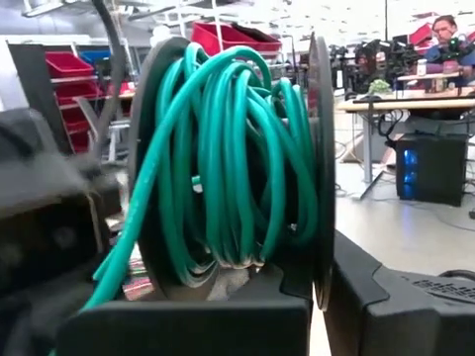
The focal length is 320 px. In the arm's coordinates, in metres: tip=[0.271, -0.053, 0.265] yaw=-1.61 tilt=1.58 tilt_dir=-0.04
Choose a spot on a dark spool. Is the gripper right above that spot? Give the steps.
Dark spool: at (324, 178)
Where the gripper would land: (315, 234)
Gap right in the image ~ 0.005 m
Gap up in the image ~ -0.019 m, after correcting for the viewing angle (in raw pixels, the point is above the landing spot)
Image right, in the arm's axes = (cos(yaw), sin(yaw)) = (cos(-1.61), sin(-1.61)) = (-0.039, -0.999)
Image up, in the arm's axes = (-sin(yaw), cos(yaw)) = (0.999, -0.039)
Move = gap right * image right + gap up * image up = 0.005 * (-0.039, -0.999) + (-0.019) * (0.999, -0.039) = (-0.019, -0.004) m
Goal = tip + move = (0.271, -0.053) + (-0.019, -0.004) = (0.252, -0.057) m
Length of the move = sqrt((-0.019)**2 + (-0.004)**2) = 0.019 m
Lined up (within 0.02 m)? 0.019 < 0.02, so yes
